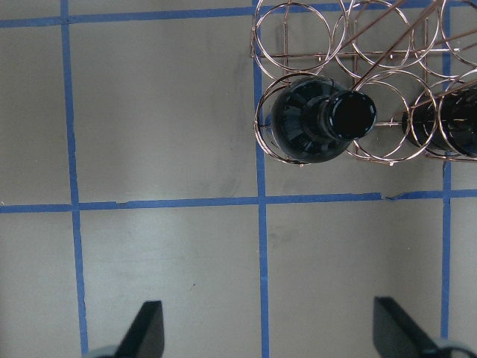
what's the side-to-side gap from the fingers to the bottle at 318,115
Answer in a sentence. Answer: Measured left/right from the fingertips, the bottle at 318,115 sits 3.4 centimetres right.
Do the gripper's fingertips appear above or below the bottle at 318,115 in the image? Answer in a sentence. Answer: The gripper's fingertips appear below the bottle at 318,115 in the image.
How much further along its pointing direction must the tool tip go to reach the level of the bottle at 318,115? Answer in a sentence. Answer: The axial distance from the jaws to the bottle at 318,115 is 5.2 centimetres.
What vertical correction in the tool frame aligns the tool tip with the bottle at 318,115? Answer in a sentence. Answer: The vertical component of the bottle at 318,115's offset from the gripper axis, in the wrist image, is 9.2 centimetres up.
